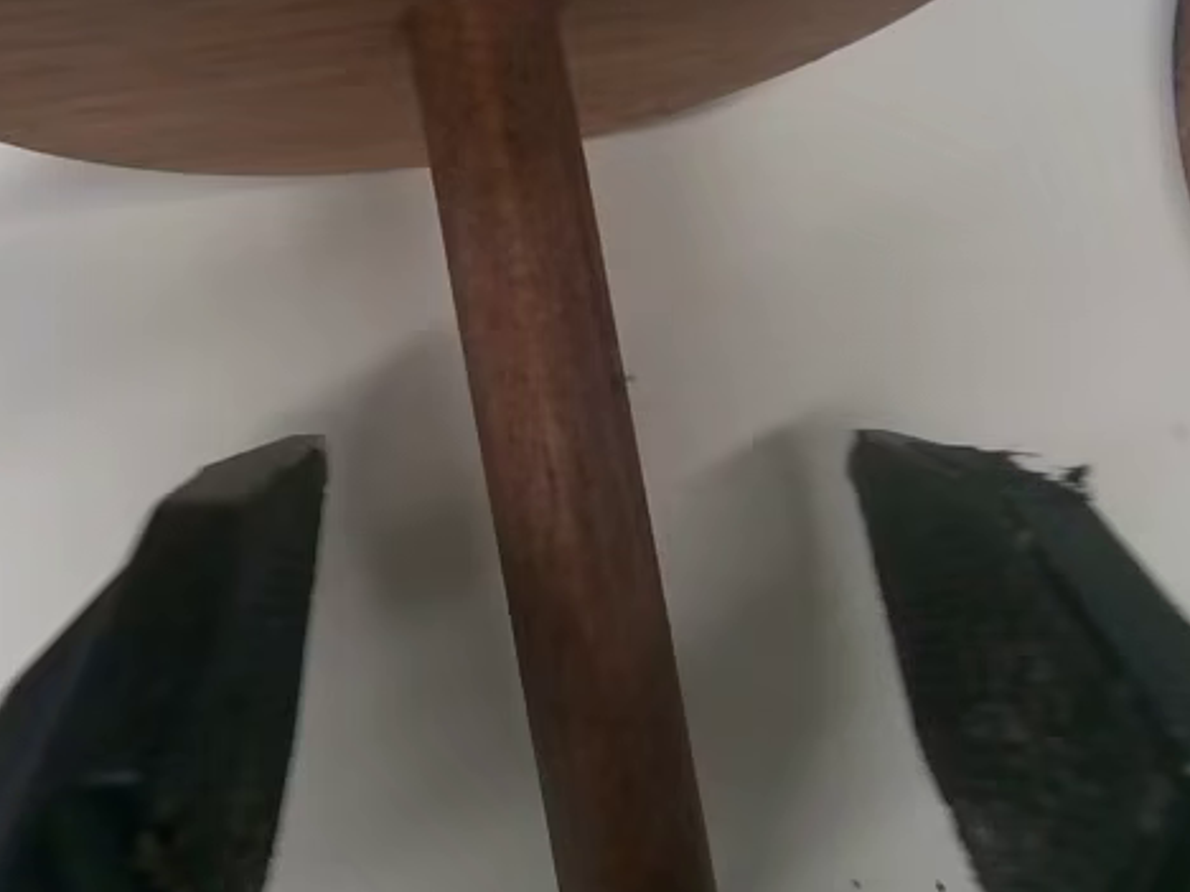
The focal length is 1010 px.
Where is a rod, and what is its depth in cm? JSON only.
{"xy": [550, 527], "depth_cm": 7.9}
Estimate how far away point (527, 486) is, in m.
0.080
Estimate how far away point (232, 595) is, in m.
0.072
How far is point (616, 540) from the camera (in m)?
0.080
